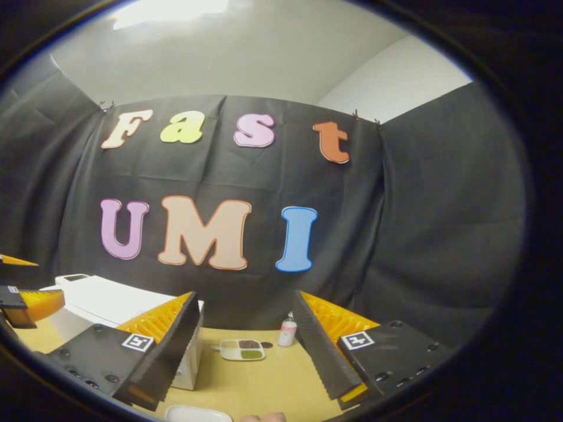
**Question:** From where the camera is, is the spot at pixel x=114, y=271 the more distant one compared to the spot at pixel x=339, y=147? Answer yes or no.
**Answer:** no

**Question:** Estimate how far the small white compartment tray @ x=243, y=349 lies from the spot at pixel x=196, y=194 in the physical scene. Answer in a sentence.
**Answer:** As the crow flies, the spot at pixel x=196, y=194 to the small white compartment tray @ x=243, y=349 is 756 mm.

**Question:** Of the small white compartment tray @ x=243, y=349 and the spot at pixel x=378, y=226, which sits deeper in the scene? Answer in a sentence.
**Answer:** In this photo, of the small white compartment tray @ x=243, y=349 and the spot at pixel x=378, y=226, the more distant one is the spot at pixel x=378, y=226.

**Question:** how much further is the spot at pixel x=273, y=89 than the spot at pixel x=196, y=194 from the cam
Answer in a sentence.
**Answer:** The spot at pixel x=273, y=89 is farther from the camera than the spot at pixel x=196, y=194 by 1087 mm.

**Question:** What depth does the camera see the spot at pixel x=312, y=115 at? Answer in a sentence.
**Answer:** The estimated depth of the spot at pixel x=312, y=115 from the camera is 942 mm.

**Question:** what depth is the spot at pixel x=230, y=97 at
Answer in a sentence.
**Answer:** The image puts the spot at pixel x=230, y=97 at a depth of 911 mm.

**Question:** Next, the distance between the spot at pixel x=230, y=97 and the spot at pixel x=114, y=271. Answer in a sentence.
**Answer:** The distance separating the spot at pixel x=230, y=97 and the spot at pixel x=114, y=271 is roughly 1254 mm.

